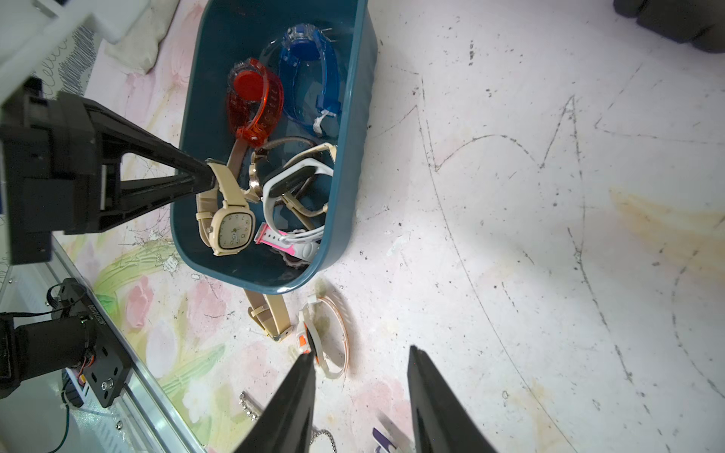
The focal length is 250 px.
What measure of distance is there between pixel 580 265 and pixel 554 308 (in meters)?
0.032

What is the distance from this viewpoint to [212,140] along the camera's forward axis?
0.248 m

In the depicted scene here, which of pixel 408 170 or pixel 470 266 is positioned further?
pixel 408 170

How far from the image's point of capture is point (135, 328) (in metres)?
0.340

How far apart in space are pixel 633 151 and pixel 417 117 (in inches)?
5.60

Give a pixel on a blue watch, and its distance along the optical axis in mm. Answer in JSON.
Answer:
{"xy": [303, 42], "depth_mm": 224}

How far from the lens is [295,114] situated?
25.9 cm

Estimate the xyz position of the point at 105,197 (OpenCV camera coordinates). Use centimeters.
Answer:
(-15.2, -1.3, 15.2)

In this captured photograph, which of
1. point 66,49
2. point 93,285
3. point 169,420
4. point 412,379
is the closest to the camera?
point 412,379

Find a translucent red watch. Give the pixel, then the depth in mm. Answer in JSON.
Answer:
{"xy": [252, 83], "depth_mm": 248}

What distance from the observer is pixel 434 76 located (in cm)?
21.2

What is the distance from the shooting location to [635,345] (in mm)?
155

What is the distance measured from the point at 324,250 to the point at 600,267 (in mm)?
179

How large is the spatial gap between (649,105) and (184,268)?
0.443 m

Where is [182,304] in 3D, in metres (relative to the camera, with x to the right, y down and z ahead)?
(-0.214, 0.094, 0.309)

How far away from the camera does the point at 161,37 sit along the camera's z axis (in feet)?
1.166

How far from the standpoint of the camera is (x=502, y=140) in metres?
0.189

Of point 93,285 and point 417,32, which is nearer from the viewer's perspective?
point 417,32

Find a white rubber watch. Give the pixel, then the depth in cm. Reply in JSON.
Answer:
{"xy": [267, 193], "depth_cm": 20.2}

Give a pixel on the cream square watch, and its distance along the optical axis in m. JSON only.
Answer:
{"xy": [231, 229], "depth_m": 0.198}

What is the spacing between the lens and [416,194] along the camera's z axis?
0.211 metres
